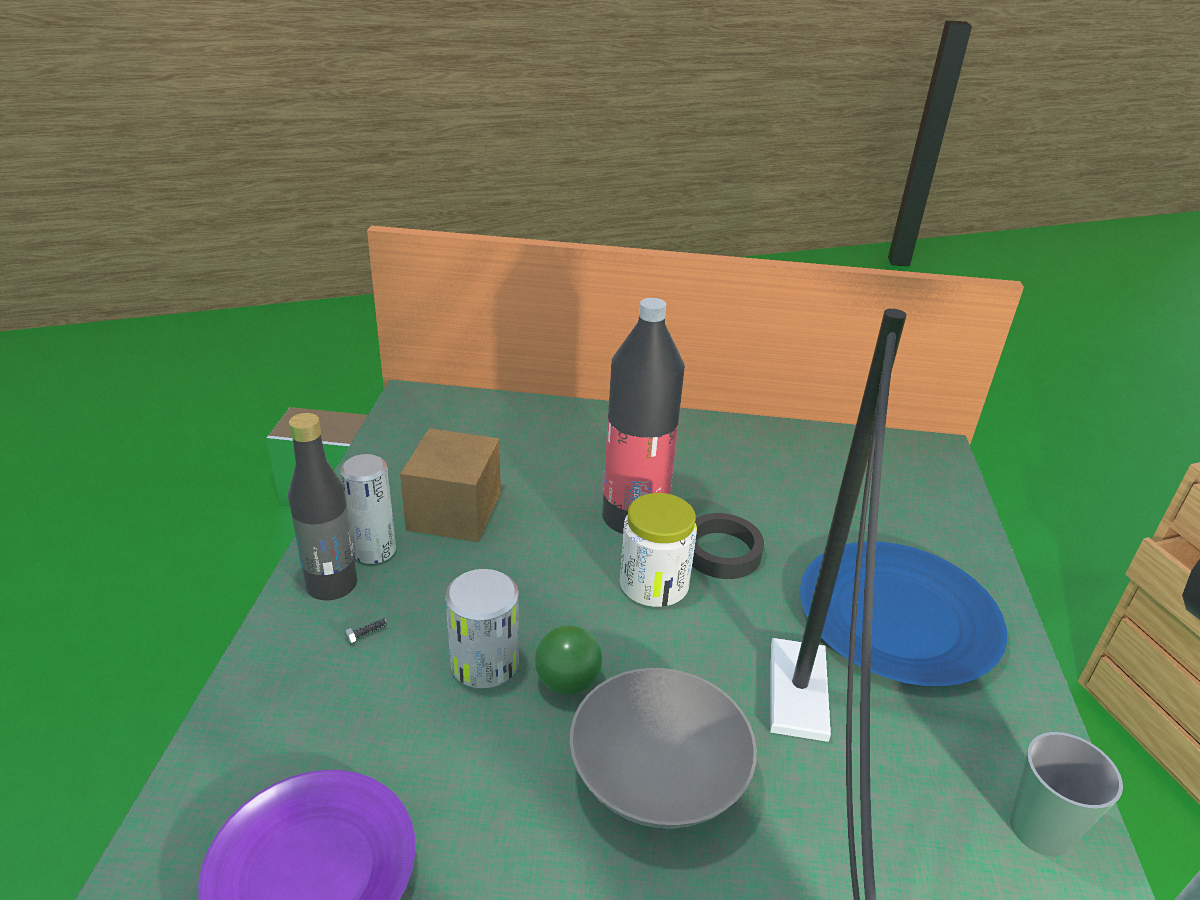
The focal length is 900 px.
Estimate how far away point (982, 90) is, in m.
3.55
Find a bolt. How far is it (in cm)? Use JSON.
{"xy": [364, 630], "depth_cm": 99.6}
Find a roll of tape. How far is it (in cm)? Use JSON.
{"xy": [728, 564], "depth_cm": 109.4}
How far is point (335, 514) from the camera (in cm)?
98.8
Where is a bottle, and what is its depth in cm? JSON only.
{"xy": [642, 414], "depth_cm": 106.0}
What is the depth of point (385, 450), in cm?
129.9
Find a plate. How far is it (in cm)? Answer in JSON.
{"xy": [914, 616], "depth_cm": 106.4}
